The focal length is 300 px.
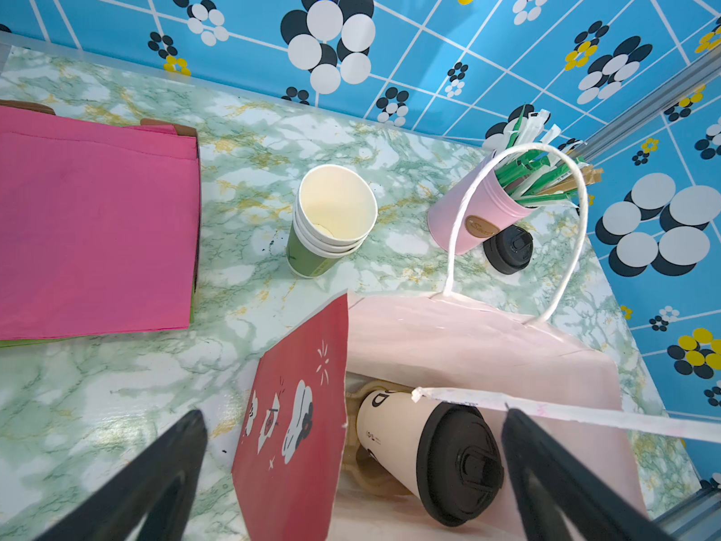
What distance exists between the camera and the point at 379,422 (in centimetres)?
31.2

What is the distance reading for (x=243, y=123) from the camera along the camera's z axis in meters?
0.48

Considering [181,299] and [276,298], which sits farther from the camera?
[276,298]

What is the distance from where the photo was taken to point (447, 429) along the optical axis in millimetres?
262

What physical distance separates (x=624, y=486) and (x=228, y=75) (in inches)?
26.31

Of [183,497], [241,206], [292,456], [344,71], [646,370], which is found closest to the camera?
[183,497]

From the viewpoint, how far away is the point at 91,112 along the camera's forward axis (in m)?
0.38

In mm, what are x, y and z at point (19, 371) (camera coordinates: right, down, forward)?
(-322, 89, 277)

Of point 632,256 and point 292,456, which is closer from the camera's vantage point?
point 292,456

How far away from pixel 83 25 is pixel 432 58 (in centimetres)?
55.5

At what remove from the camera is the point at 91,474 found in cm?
27.6

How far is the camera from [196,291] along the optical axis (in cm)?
36.4

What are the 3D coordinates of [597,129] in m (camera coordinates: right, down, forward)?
(0.617, -0.346, 0.798)

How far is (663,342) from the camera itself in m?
0.71

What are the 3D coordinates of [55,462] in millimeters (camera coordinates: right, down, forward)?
(-274, 161, 269)

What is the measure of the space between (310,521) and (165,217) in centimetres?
32.4

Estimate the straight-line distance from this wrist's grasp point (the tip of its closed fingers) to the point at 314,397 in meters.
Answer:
0.07

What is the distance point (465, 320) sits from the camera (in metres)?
0.21

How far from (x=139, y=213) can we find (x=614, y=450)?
0.45m

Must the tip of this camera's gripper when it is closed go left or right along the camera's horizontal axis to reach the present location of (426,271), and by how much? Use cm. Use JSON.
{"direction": "right", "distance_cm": 11.8}

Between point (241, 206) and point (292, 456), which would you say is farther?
point (241, 206)

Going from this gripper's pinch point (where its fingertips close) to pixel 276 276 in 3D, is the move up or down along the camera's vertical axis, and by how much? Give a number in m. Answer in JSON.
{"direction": "up", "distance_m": 0.039}

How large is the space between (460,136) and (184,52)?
600 mm

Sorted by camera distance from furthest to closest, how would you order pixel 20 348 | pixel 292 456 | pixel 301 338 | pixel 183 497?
pixel 20 348 > pixel 301 338 > pixel 292 456 > pixel 183 497

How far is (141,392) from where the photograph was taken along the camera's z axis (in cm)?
31.0

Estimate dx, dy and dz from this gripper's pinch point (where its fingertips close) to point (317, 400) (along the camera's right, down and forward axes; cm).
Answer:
(-1.8, 1.7, 6.0)

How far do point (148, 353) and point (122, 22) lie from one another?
45.1 cm
